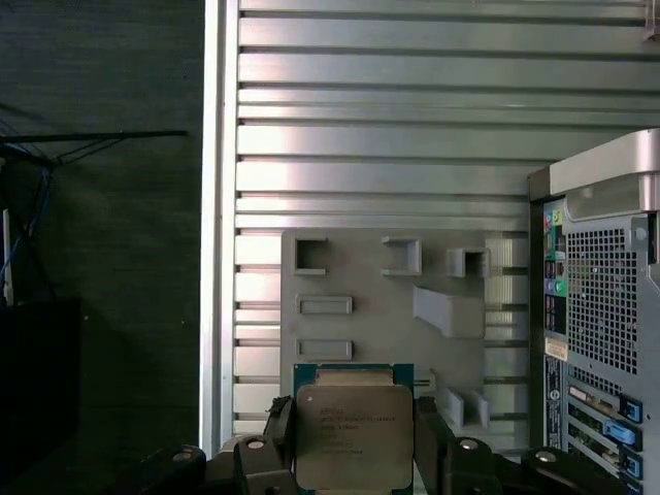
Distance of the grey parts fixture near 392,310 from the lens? Approximately 43.6 cm
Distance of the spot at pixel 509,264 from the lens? Approximately 44.5 cm
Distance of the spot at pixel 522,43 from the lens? Approximately 45.0 cm
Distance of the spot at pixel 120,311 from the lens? Approximately 126.2 cm
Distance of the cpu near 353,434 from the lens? Approximately 14.8 cm
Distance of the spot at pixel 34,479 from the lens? Approximately 125.0 cm
